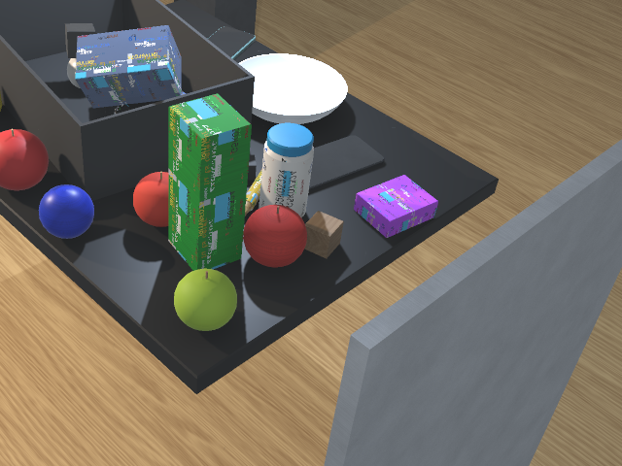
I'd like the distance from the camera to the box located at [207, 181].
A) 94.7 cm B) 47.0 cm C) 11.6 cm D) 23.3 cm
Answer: A
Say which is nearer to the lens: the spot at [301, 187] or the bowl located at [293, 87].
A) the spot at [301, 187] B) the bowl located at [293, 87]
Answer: A
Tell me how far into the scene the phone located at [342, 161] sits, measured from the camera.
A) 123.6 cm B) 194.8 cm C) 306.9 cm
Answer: A
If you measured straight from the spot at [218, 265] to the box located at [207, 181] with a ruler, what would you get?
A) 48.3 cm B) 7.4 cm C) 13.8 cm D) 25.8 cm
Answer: C
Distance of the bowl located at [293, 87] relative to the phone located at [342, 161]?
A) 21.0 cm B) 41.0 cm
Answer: A
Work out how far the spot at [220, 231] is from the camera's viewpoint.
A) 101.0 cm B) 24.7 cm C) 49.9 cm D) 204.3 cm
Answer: A
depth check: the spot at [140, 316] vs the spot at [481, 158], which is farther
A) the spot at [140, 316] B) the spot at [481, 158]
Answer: B
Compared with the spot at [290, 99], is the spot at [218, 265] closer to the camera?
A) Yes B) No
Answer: A
